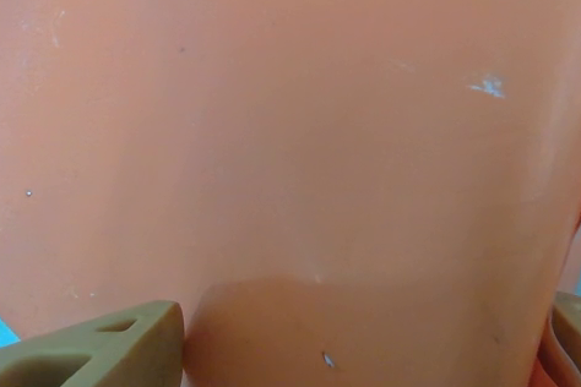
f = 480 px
Before approaching the paper at pixel (330, 72), how far must I move horizontally and vertically to be lined up (cm)?
Answer:
left 0.4 and up 4.6
Along the approach axis, how far is the paper at pixel (330, 72) ahead of the jaws (cm)? Digits only.
Answer:
1.1
